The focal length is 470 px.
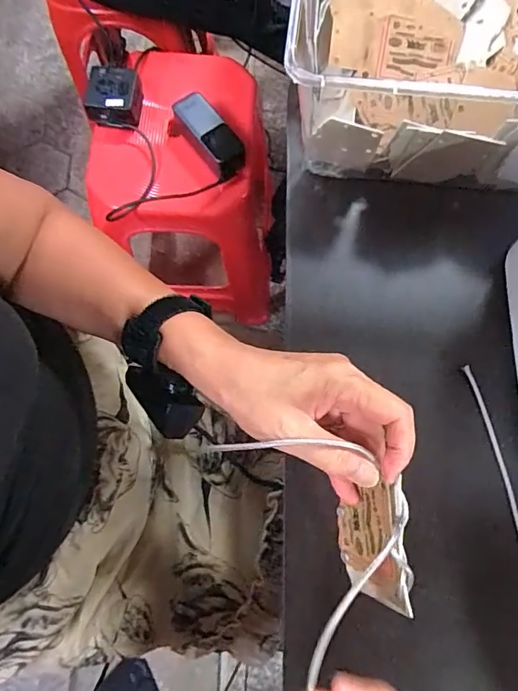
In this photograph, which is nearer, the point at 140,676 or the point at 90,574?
the point at 140,676

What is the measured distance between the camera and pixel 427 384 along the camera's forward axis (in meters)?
0.387

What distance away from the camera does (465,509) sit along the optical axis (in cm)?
36.2

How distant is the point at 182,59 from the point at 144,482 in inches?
27.68

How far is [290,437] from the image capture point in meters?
0.279

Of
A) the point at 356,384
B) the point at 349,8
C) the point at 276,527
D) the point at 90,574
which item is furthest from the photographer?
the point at 276,527

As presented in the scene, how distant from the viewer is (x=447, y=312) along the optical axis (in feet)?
1.299

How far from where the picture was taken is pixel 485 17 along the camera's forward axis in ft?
1.241

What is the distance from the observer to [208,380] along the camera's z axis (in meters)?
0.297

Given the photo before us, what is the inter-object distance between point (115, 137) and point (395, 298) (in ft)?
1.905

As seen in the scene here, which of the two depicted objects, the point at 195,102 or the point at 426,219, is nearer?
the point at 426,219

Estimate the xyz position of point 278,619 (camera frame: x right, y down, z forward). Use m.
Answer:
(0.020, 0.267, 0.475)

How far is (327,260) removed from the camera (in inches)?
16.18

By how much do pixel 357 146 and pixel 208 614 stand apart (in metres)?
0.451

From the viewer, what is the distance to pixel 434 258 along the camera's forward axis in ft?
1.341

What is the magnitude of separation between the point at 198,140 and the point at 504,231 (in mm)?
493

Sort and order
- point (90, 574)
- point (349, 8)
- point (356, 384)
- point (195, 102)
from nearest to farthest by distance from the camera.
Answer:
point (356, 384) < point (349, 8) < point (90, 574) < point (195, 102)

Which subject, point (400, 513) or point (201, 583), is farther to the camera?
point (201, 583)

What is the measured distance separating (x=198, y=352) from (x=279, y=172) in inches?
41.73

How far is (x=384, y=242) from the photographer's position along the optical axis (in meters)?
0.415

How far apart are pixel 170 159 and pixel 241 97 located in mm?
182

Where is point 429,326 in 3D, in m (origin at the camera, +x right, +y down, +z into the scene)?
(0.147, -0.017, 0.397)

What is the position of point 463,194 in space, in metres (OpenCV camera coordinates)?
(0.190, -0.140, 0.421)
